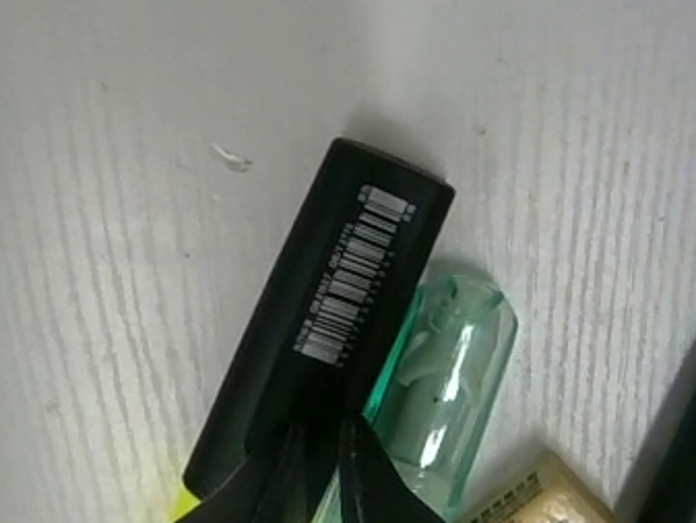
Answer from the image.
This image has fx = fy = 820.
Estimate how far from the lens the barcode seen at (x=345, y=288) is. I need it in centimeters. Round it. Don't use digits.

Fourteen centimetres.

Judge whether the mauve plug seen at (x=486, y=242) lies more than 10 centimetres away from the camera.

No mauve plug in view.

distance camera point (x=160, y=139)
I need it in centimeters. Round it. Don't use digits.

Fifteen centimetres.

